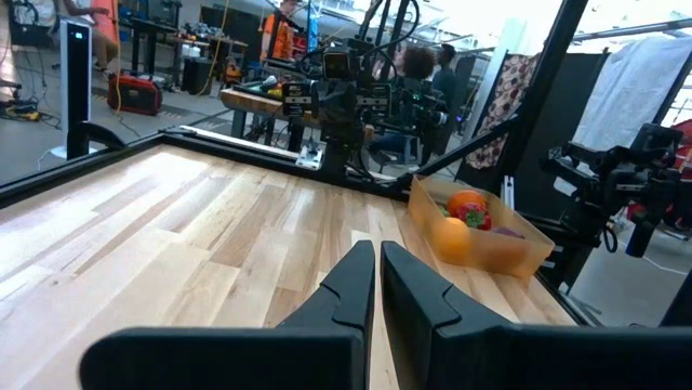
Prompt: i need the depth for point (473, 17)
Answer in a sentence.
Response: In camera coordinates, point (473, 17) has a depth of 13.7 ft.

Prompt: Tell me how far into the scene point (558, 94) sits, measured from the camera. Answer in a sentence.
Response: Point (558, 94) lies at roughly 10.0 ft from the camera.

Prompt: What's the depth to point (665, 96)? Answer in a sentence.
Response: The camera is separated from point (665, 96) by 7.2 ft.

